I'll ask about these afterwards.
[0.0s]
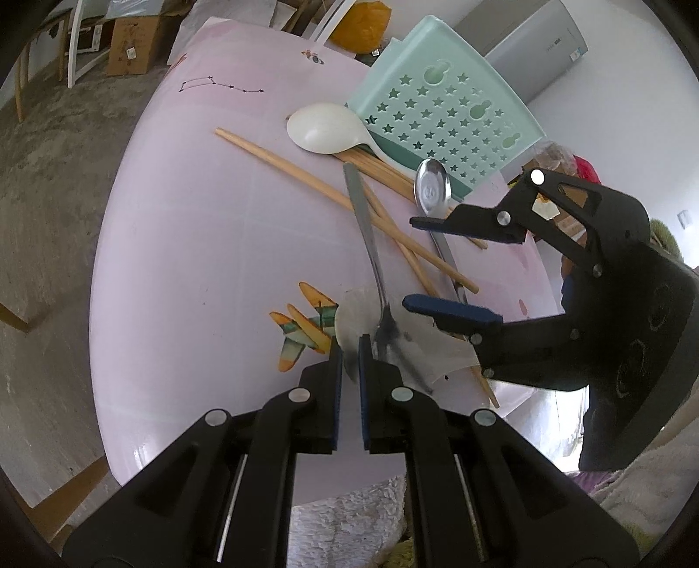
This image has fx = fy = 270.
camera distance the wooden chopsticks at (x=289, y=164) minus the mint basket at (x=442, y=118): -1.4 inches
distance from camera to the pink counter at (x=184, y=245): 4.4 inches
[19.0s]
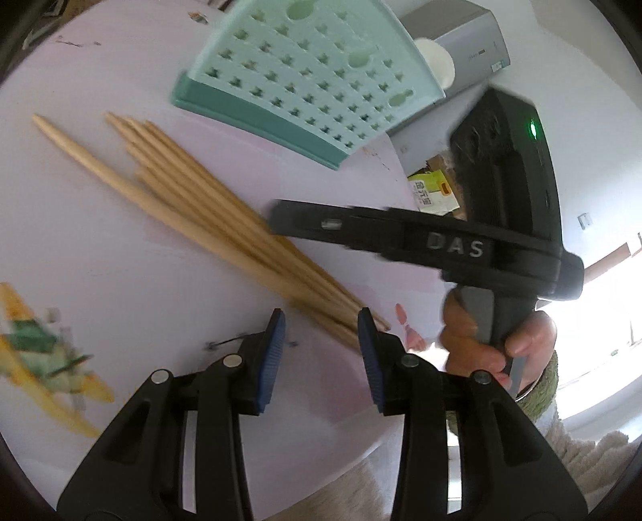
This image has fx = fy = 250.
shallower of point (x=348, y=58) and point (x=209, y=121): Point (x=348, y=58)
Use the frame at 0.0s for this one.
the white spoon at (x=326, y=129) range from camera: 7.3 inches
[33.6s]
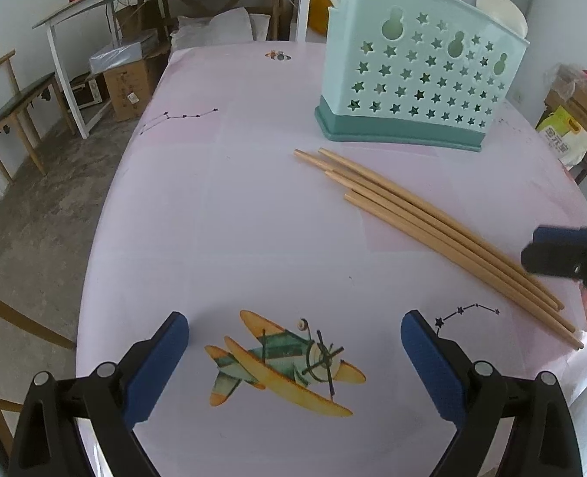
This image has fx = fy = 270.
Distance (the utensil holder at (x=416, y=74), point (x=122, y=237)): 9.2 inches
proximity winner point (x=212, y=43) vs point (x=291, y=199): Point (x=291, y=199)
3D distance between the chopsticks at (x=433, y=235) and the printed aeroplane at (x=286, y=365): 4.7 inches
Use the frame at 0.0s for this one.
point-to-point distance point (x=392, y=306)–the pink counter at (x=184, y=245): 4.9 inches
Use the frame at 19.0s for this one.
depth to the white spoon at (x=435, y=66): 5.5 inches
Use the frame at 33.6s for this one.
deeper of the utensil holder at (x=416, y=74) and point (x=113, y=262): The utensil holder at (x=416, y=74)
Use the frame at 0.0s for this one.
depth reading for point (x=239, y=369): 4.1 inches
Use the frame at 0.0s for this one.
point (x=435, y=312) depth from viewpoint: 5.7 inches
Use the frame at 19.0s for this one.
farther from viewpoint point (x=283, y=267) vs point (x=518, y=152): Point (x=283, y=267)
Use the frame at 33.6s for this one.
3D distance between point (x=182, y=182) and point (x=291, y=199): 2.9 inches
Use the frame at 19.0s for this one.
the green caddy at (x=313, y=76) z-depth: 4.9 inches
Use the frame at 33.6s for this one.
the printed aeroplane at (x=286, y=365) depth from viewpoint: 4.2 inches
